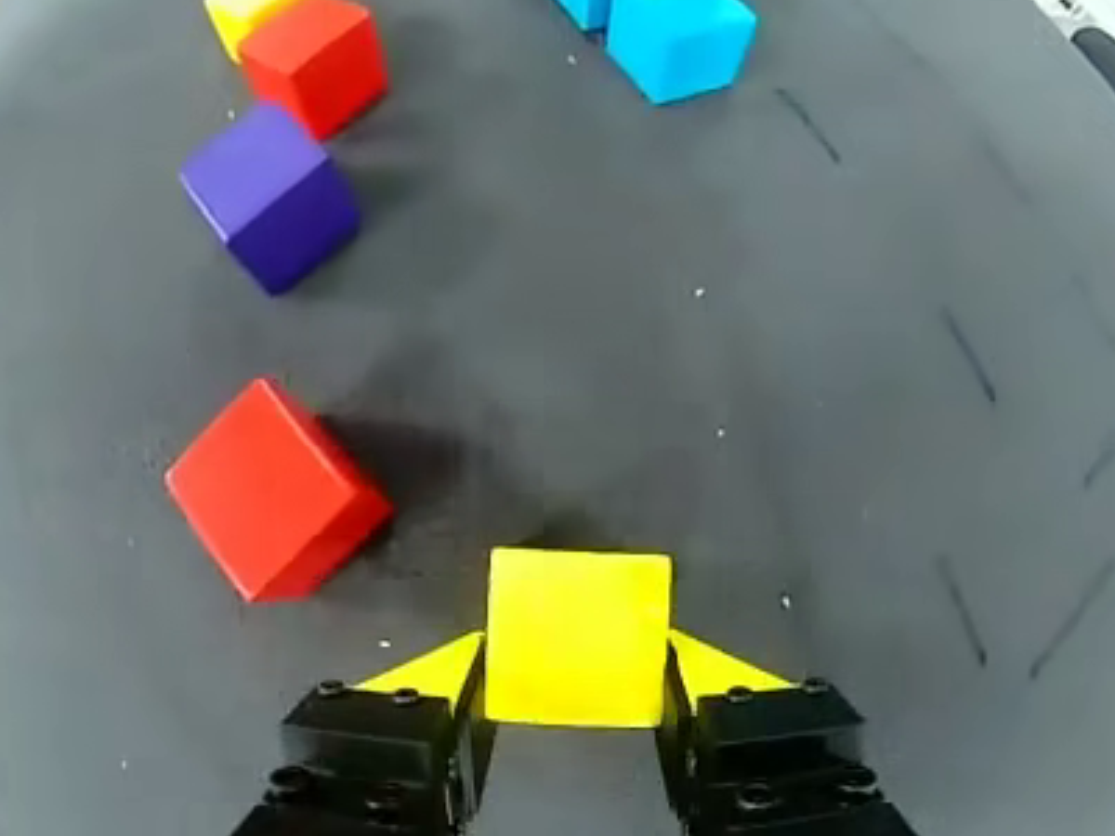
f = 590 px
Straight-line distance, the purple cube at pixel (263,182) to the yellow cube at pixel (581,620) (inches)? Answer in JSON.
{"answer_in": 4.3}
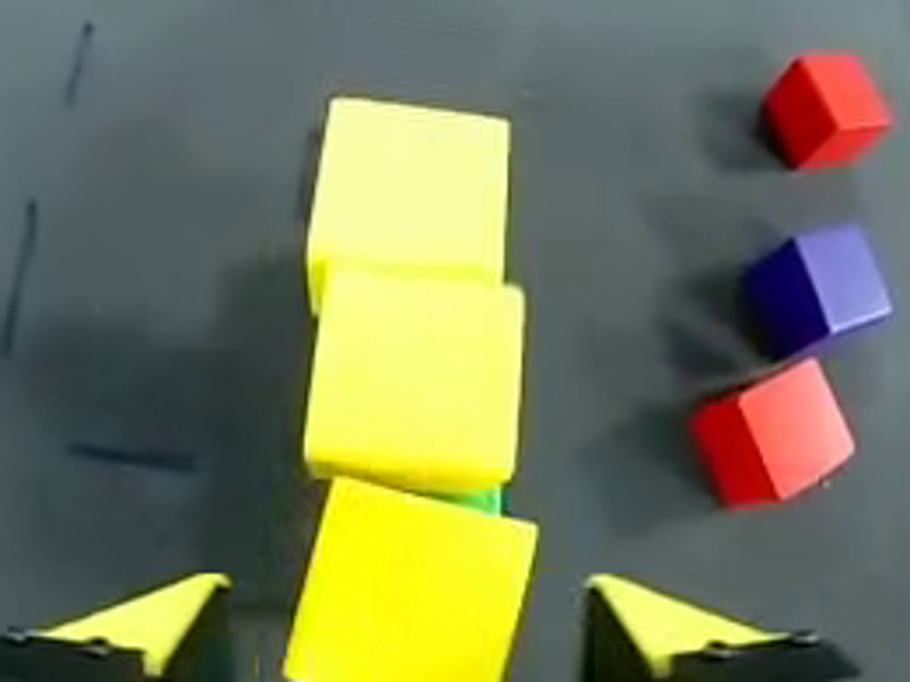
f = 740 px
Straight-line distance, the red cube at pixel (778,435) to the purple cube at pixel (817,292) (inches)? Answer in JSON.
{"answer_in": 1.8}
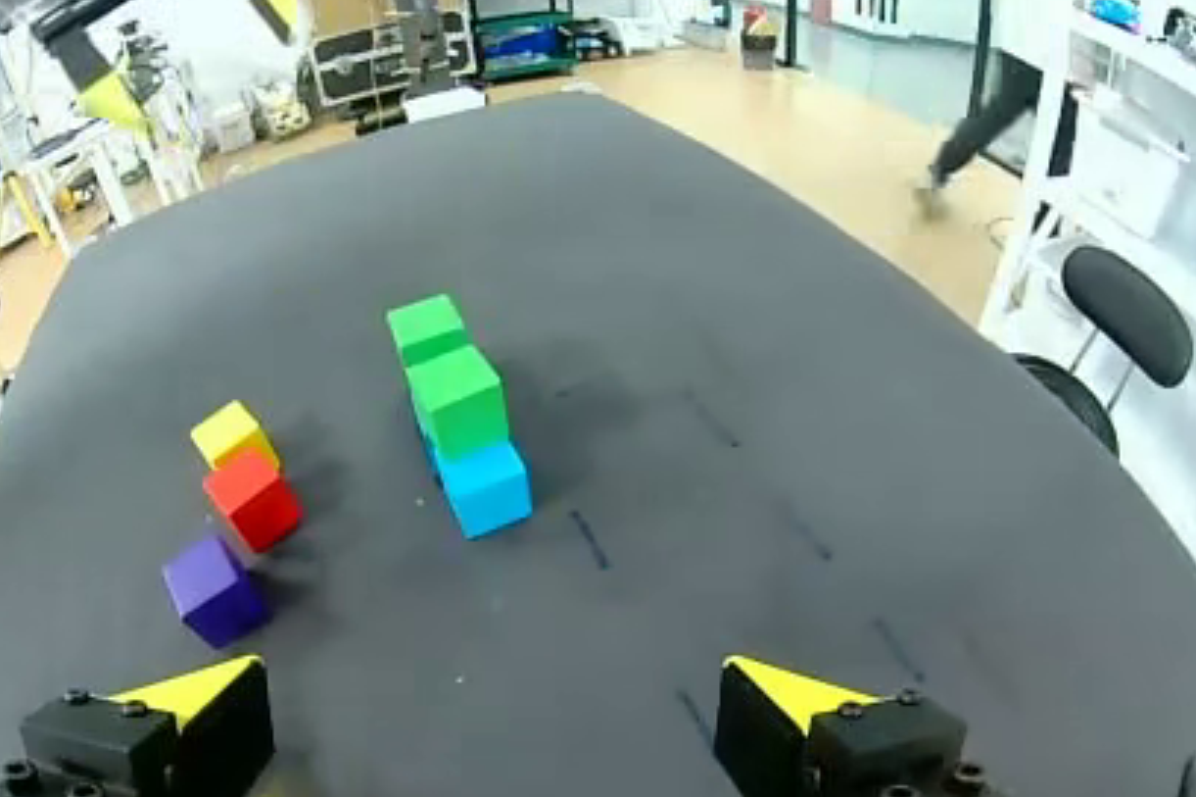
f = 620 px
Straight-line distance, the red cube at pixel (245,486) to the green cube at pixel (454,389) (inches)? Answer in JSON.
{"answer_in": 4.1}
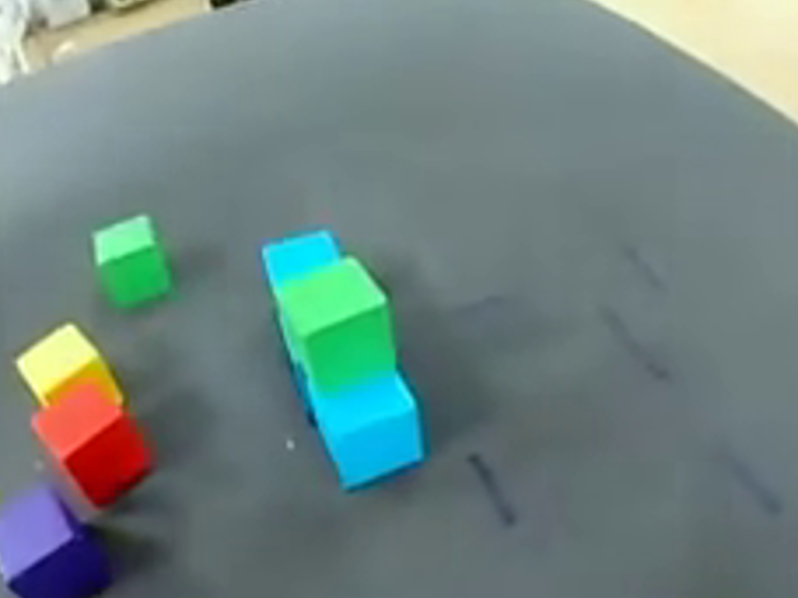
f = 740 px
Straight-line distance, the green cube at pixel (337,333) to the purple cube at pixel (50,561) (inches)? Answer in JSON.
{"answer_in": 4.8}
